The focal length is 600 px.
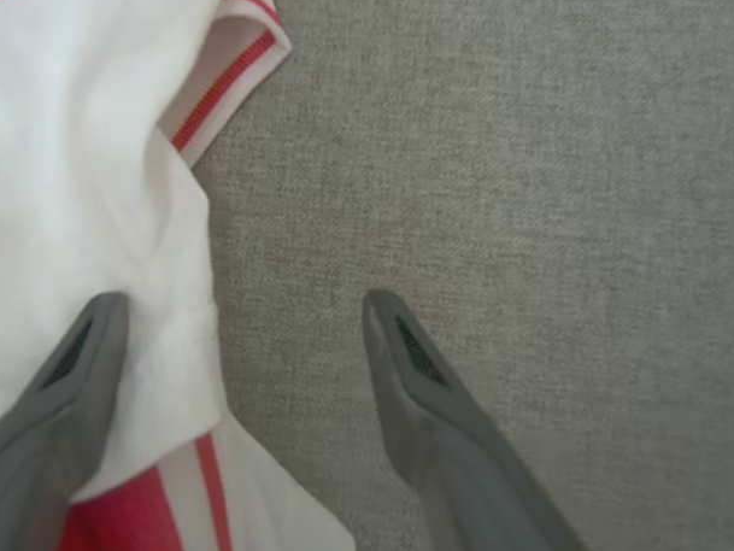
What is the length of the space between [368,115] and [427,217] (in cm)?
2.5

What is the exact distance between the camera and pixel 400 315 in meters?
0.103

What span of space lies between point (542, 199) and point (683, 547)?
6.9 centimetres

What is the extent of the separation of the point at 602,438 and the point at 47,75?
4.72 inches

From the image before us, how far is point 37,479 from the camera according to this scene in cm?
6.5

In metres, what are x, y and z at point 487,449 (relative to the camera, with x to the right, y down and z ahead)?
(0.015, 0.022, 0.081)

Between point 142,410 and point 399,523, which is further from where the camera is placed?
point 399,523

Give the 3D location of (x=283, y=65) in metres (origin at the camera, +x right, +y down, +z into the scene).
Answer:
(-0.018, -0.045, 0.124)

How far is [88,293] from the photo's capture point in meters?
0.092

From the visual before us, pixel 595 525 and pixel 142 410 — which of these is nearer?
pixel 142 410

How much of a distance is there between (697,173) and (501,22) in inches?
1.93

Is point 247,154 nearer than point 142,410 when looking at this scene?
No

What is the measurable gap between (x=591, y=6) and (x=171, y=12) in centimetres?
8.8

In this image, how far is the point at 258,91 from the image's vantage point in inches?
4.86

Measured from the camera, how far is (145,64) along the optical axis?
0.095 m

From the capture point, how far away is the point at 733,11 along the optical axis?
0.132 metres

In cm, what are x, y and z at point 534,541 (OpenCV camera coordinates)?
(1.8, 2.9, 7.0)

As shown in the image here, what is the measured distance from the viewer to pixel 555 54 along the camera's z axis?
128 mm

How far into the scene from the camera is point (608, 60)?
12.8cm

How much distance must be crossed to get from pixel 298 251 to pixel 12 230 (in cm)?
5.4

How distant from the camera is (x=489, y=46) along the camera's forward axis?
0.127 m
